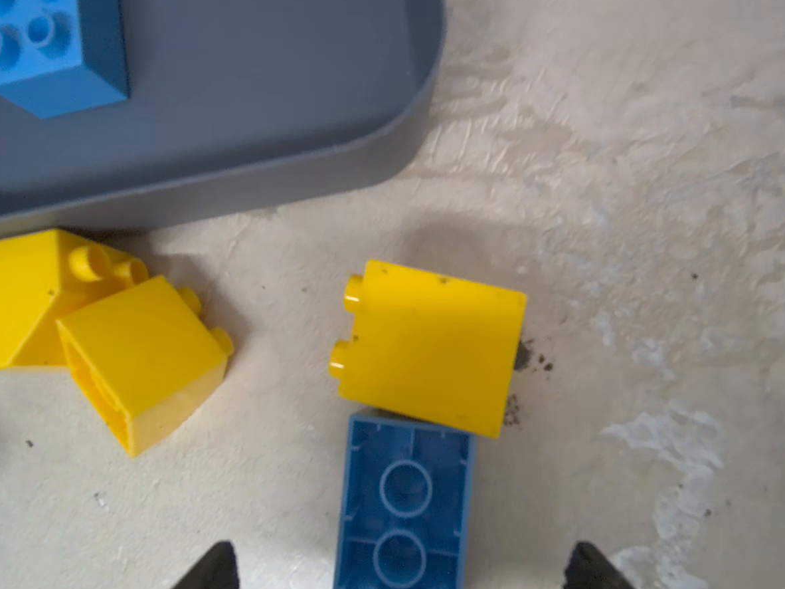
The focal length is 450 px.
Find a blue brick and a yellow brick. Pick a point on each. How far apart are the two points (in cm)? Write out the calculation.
Blue brick: pixel (408, 471), depth ≈ 11.5 cm
Yellow brick: pixel (27, 279), depth ≈ 11.5 cm
Offset in the image plane ≈ 10.8 cm
Depth offset = 11.5 - 11.5 = 0.0 cm
Straight-line distance = √(offset in the image plane² + depth offset²) = √(10.8² + 0.0²) = 10.8 cm
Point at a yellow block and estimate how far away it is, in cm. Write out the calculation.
Location: (426, 359)
Edge pixels: (353, 331), (513, 366)
Size in pixels = √((513 - 353)² + (366 - 331)²) = 164 px
True size ≈ 3.8 cm
Distance from the camera = focal length × true size / size in pixels = 450 × 3.8 / 164 = 10.4 cm
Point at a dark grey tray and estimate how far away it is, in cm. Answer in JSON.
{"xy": [284, 33], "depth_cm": 14.4}
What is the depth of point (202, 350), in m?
0.126
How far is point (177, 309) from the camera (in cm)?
12.8
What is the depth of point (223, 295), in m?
0.143
